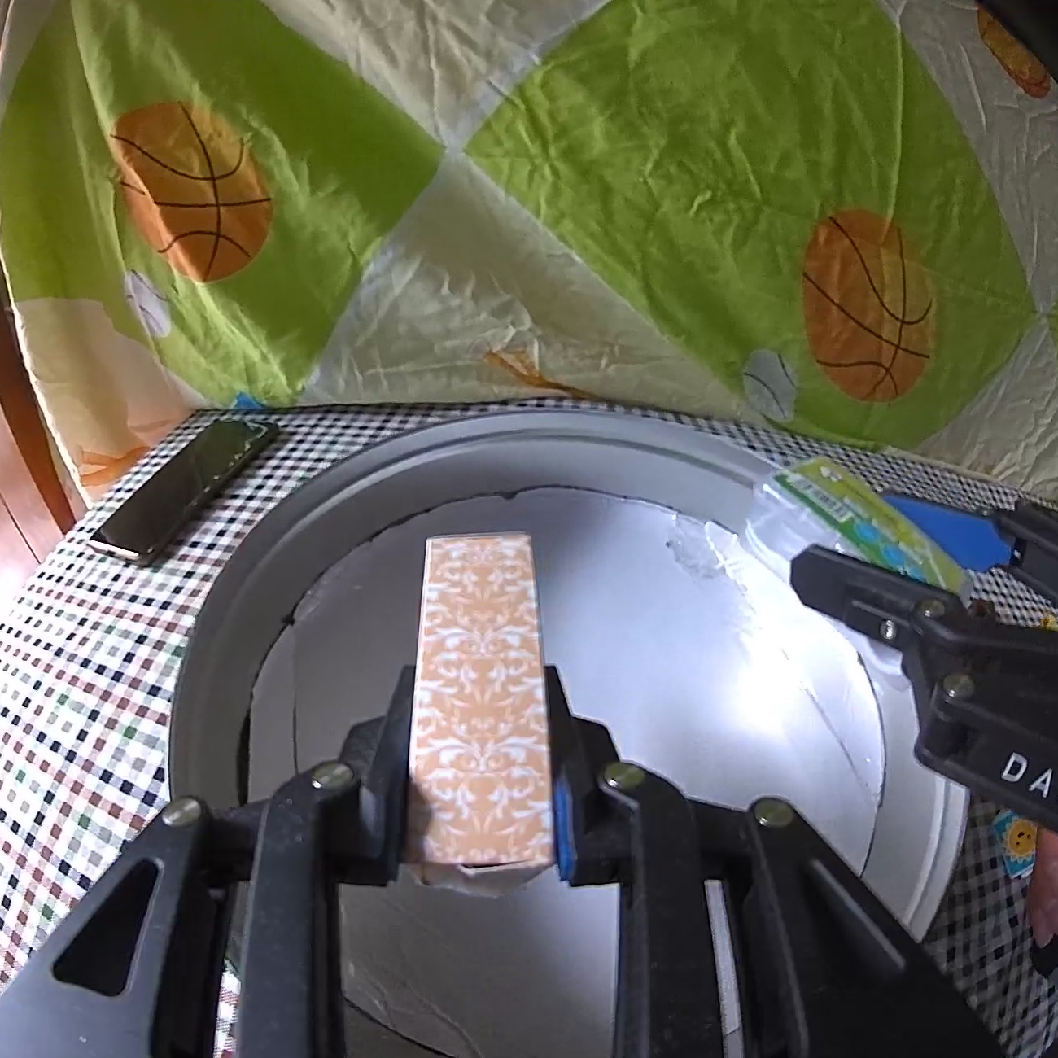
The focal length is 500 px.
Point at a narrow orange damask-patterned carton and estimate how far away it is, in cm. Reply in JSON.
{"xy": [481, 692], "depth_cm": 9.1}
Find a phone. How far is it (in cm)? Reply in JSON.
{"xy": [188, 501], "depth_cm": 28.3}
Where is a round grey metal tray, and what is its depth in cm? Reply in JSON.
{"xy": [225, 652], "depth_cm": 15.2}
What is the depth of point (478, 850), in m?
0.07
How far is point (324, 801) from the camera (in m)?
0.07
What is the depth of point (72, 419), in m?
0.35
